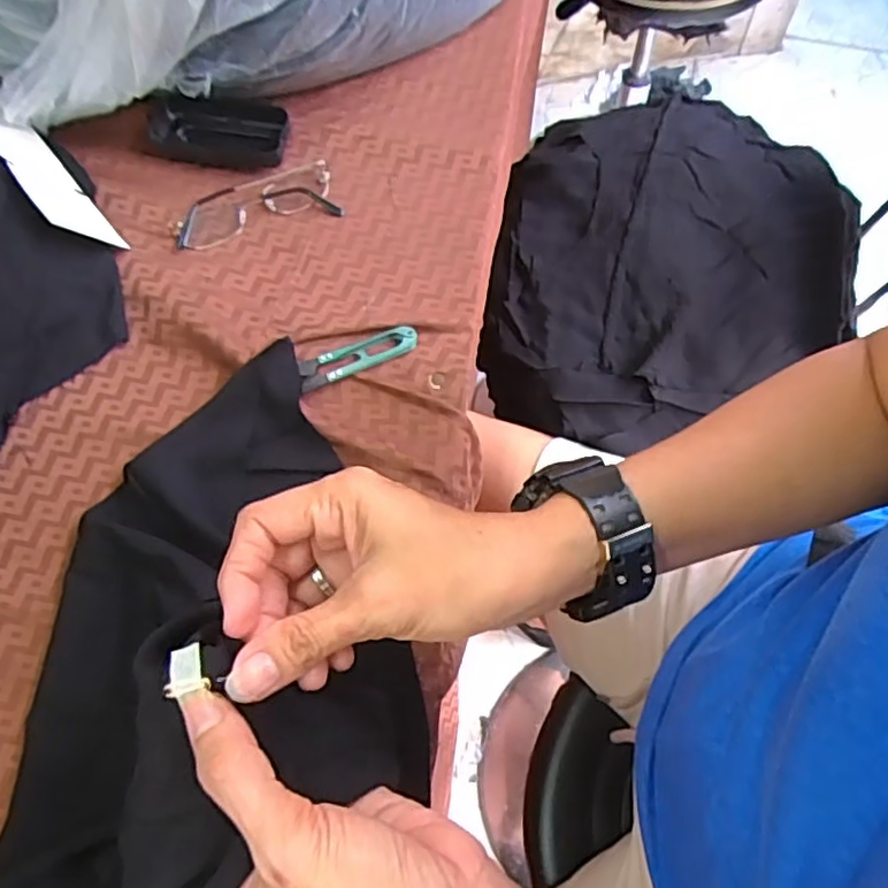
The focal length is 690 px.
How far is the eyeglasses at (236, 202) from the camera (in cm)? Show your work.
Opposite edges: (177, 225), (329, 188)
True size ≈ 11.9 cm
Apparent size = sqrt((329 - 177)^2 + (225 - 188)^2) = 156 px
Distance from the camera = focal length * true size / apparent size = 690 * 11.9 / 156 = 52.6 cm
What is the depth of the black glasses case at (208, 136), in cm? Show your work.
Opposite edges: (146, 126), (287, 138)
True size ≈ 11.4 cm
Apparent size = sqrt((287 - 146)^2 + (138 - 126)^2) = 142 px
Distance from the camera = focal length * true size / apparent size = 690 * 11.4 / 142 = 55.4 cm
